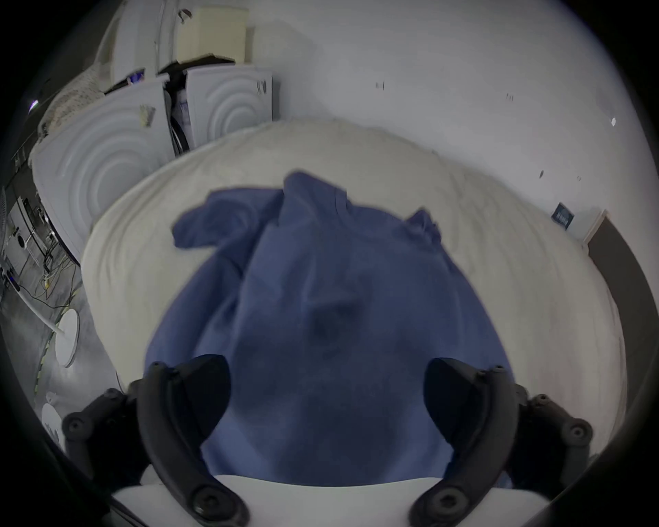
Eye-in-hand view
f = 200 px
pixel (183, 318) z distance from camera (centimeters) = 13.0
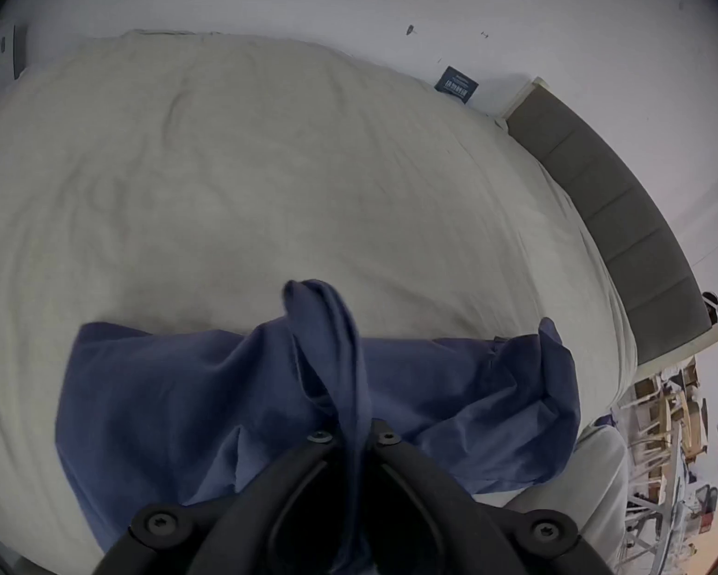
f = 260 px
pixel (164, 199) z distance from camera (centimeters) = 17.0
